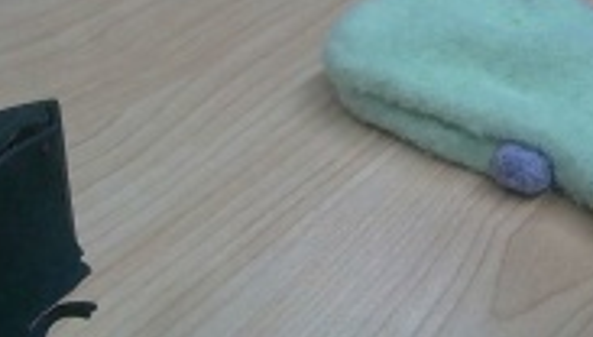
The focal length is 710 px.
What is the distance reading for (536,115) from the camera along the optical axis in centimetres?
17.9

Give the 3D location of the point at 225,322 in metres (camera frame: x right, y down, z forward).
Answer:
(-0.015, 0.034, 0.160)

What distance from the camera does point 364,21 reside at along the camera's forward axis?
206mm

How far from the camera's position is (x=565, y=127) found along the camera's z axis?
0.174m

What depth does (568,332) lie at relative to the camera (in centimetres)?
15.0

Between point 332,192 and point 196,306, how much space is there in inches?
1.86

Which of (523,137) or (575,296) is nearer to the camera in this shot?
(575,296)

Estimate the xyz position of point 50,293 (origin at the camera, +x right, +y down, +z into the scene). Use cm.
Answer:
(-2.9, 1.5, 8.7)

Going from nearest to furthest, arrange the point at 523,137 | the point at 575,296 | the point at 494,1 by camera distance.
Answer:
the point at 575,296 < the point at 523,137 < the point at 494,1

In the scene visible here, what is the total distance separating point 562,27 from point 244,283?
0.121m

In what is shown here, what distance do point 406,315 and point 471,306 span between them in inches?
0.58

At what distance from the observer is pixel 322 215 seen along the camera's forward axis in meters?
0.183

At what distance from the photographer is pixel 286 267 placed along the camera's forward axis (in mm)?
171

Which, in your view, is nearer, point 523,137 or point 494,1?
point 523,137

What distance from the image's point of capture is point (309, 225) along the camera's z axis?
0.181m

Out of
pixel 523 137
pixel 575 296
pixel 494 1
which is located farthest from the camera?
pixel 494 1

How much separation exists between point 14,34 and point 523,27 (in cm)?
18.6

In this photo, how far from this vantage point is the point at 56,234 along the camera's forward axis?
0.289 ft

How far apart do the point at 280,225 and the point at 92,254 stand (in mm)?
47

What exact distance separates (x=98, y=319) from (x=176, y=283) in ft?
0.061

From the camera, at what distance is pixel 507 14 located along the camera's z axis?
0.688ft

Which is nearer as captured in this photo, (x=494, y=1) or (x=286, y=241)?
(x=286, y=241)

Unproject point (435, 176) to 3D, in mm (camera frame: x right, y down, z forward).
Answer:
(38, 2, 191)
